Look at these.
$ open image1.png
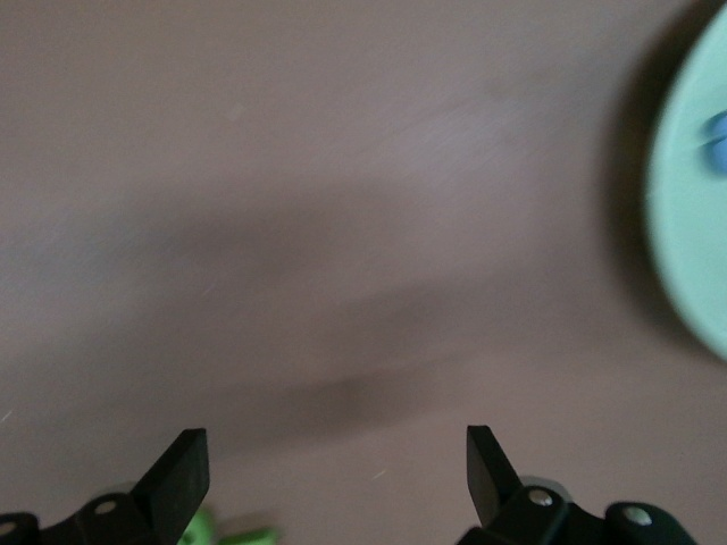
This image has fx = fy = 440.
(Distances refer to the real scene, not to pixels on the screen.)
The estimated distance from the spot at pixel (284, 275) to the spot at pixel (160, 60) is 11 cm.
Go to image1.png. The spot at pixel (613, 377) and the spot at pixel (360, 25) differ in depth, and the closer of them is the spot at pixel (360, 25).
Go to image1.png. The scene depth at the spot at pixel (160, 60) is 19 cm.
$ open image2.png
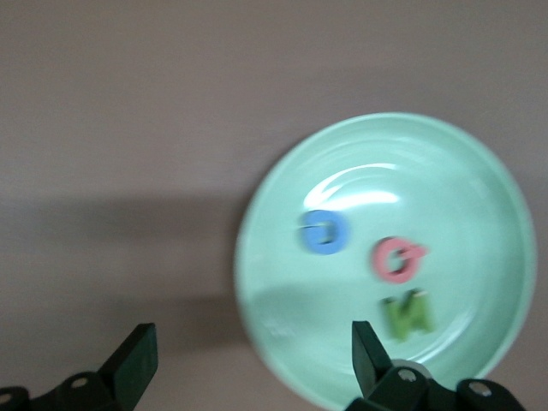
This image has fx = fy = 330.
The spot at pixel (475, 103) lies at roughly 24 cm from the camera.
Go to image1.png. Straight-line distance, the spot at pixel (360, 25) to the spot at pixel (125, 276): 15 cm.
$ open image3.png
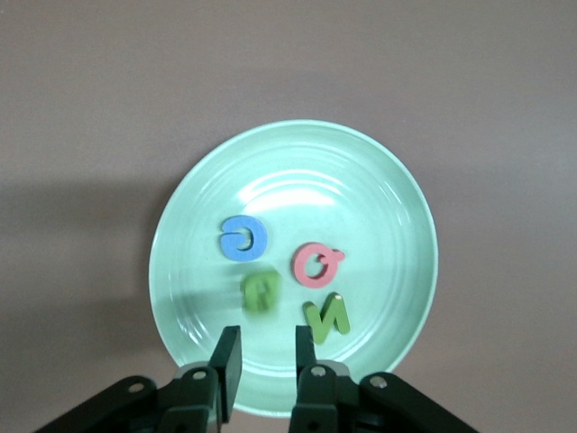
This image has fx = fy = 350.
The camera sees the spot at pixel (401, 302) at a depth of 26 cm.
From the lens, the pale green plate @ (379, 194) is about 25 cm away.
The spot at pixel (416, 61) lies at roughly 26 cm from the camera.
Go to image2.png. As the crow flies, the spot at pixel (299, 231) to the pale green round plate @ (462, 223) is 12 cm.
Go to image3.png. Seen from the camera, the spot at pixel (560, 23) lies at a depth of 30 cm.
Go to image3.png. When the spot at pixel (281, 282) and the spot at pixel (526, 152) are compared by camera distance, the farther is the spot at pixel (526, 152).
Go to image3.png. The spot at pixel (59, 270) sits 21 cm from the camera.
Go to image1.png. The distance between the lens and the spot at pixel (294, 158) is 20 cm.
